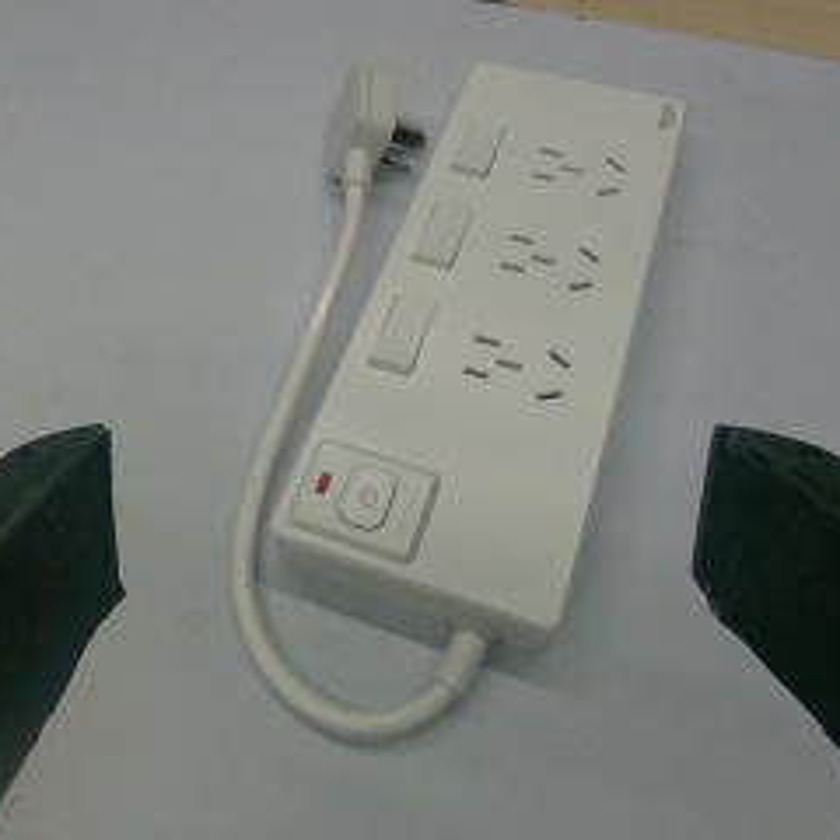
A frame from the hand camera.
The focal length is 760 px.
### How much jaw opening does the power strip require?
Roughly 8.3 cm.

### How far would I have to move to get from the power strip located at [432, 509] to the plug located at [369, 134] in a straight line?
Roughly 15.0 cm.

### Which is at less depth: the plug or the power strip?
The power strip.

